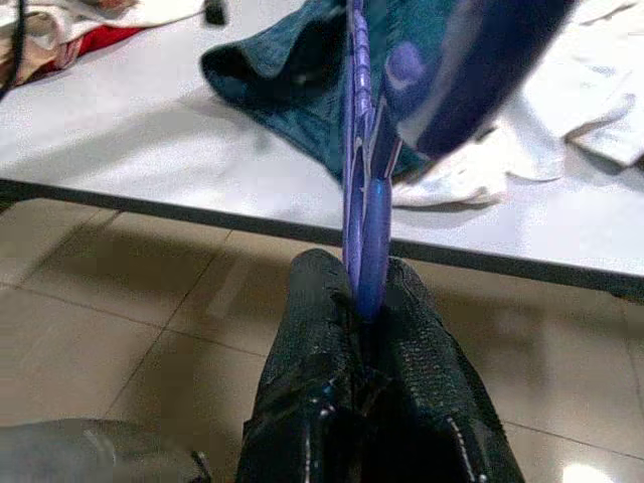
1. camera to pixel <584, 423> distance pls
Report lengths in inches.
Estimated at 30.6 in.
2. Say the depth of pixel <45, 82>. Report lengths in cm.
That's 41.5 cm.
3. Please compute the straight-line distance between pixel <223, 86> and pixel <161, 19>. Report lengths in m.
It's about 0.286 m.
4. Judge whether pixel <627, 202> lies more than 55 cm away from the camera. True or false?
false
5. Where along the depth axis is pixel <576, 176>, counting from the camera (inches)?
Roughly 10.0 in.
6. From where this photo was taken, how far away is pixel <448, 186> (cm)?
About 22.9 cm from the camera.
